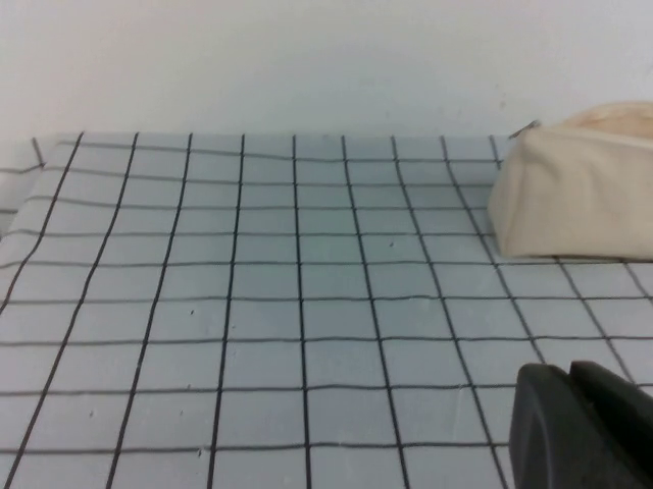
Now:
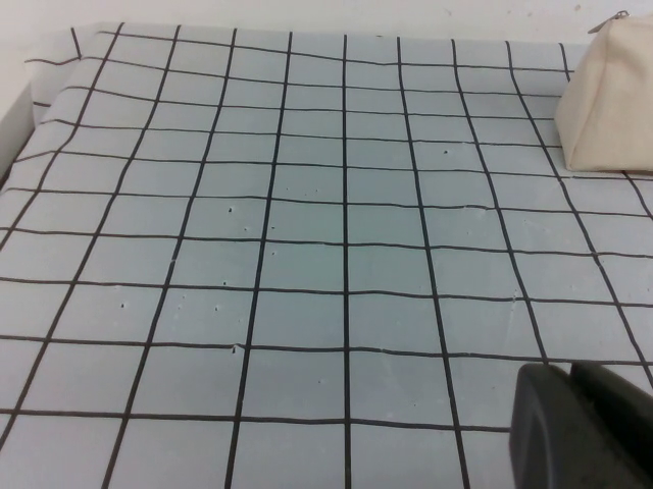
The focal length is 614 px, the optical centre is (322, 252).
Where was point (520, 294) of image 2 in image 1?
[466, 382]
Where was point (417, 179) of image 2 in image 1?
[367, 272]
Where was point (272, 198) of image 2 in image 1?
[232, 297]
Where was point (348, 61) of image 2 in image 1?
[298, 160]
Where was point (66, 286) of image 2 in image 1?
[37, 397]
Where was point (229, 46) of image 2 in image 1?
[185, 150]
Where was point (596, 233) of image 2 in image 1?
[532, 318]
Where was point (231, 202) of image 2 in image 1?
[192, 303]
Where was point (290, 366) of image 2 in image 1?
[254, 467]
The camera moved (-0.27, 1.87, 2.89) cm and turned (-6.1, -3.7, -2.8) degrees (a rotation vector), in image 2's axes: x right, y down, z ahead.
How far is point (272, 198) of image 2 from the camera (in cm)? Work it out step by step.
Same point in image 1: (232, 297)
Lens distortion: small
Corrected for the turn = (232, 297) rotated by (6.1, 3.7, 2.8) degrees = (272, 228)
Shift in y = 228 - 198 = 30 px
Pixels from centre = 228 - 252 = -24 px
Depth = (focal length * move down - pixels from centre * move ahead) / shift = (614 * 1.87 - (-24) * 2.89) / 30 = (1148.18 - (-69.36)) / 30 = 1217.54 / 30 = 40.6 cm
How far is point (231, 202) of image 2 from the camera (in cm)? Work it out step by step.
Same point in image 1: (192, 303)
Lens distortion: small
Corrected for the turn = (192, 303) rotated by (6.1, 3.7, 2.8) degrees = (233, 232)
Shift in y = 232 - 202 = 30 px
Pixels from centre = 232 - 252 = -20 px
Depth = (focal length * move down - pixels from centre * move ahead) / shift = (614 * 1.87 - (-20) * 2.89) / 30 = (1148.18 - (-57.8)) / 30 = 1205.98 / 30 = 40.2 cm
